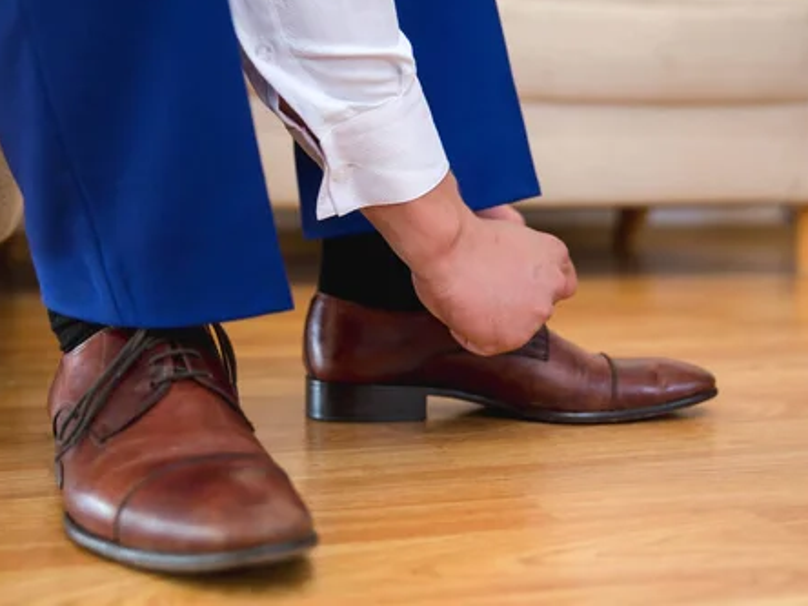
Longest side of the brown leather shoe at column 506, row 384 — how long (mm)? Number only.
317
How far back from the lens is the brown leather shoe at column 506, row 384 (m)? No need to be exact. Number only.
1.37
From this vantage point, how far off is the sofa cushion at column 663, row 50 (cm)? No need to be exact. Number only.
239
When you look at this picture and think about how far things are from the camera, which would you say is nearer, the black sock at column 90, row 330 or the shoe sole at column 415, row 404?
black sock
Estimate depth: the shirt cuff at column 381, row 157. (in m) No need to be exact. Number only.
1.08
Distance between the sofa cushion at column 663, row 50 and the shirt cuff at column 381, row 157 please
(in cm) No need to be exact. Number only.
137
